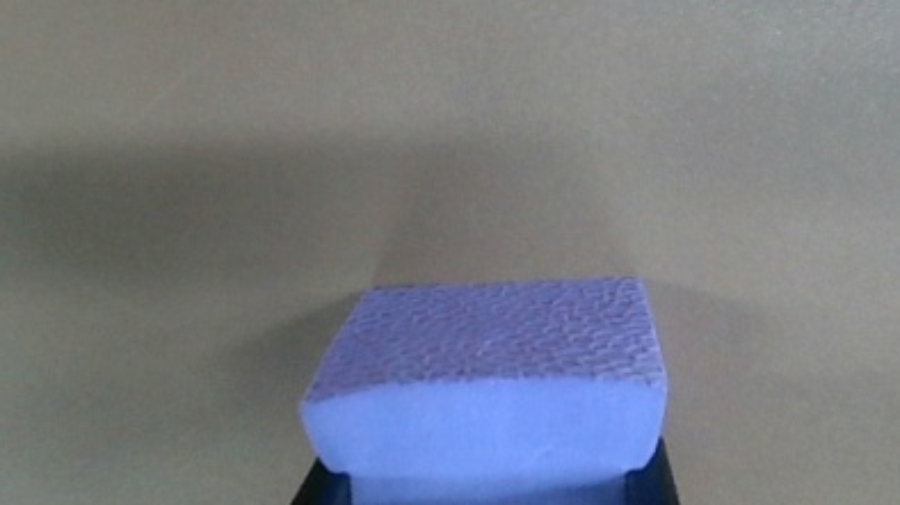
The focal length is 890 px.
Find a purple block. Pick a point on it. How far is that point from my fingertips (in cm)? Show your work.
Where the fingertips would meet: at (493, 481), depth: about 16.4 cm
Purple block: at (528, 378), depth: about 13.8 cm
Ahead = object depth - fingertip depth = 13.8 - 16.4 = -2.6 cm
Right of the fingertips: about 0.7 cm
Down from the fingertips: about -2.6 cm
Total distance = sqrt(ahead^2 + right^2 + down^2) = sqrt((-2.6)^2 + 0.7^2 + (-2.6)^2) = 3.7 cm
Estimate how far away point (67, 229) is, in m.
0.198
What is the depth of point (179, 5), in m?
0.191
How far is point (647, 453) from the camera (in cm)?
13.9
